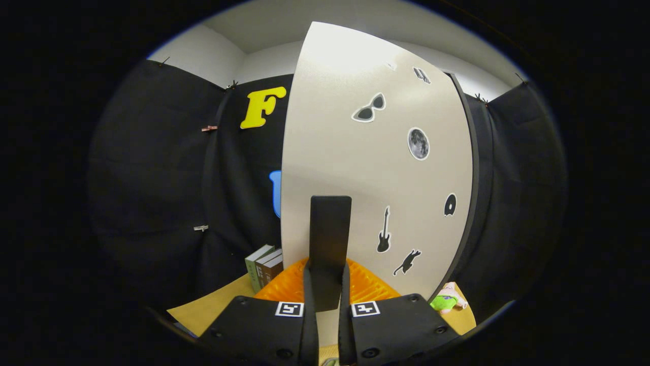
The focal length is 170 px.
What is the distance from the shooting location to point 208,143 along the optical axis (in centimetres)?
85.8

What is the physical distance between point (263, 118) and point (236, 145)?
268mm

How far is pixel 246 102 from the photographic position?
0.86 metres

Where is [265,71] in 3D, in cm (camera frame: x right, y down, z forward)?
(-47.9, -102.9, 87.9)

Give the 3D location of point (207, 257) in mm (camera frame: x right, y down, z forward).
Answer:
(-886, 569, 879)

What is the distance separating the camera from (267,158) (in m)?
0.87

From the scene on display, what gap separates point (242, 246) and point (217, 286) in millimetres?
530

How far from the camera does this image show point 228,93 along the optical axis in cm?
86.8

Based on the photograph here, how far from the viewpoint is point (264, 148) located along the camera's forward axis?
2.845 feet

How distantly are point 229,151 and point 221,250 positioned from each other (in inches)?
30.76

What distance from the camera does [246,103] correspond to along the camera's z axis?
33.96 inches

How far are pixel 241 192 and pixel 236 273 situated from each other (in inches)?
27.88

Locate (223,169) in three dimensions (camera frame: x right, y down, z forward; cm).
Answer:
(-68.3, -14.9, 91.4)

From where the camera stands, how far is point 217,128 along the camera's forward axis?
2.843 feet

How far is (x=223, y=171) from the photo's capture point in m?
0.92

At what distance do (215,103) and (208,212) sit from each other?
868mm

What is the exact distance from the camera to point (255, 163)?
35.21 inches

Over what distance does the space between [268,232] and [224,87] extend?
4.179 ft
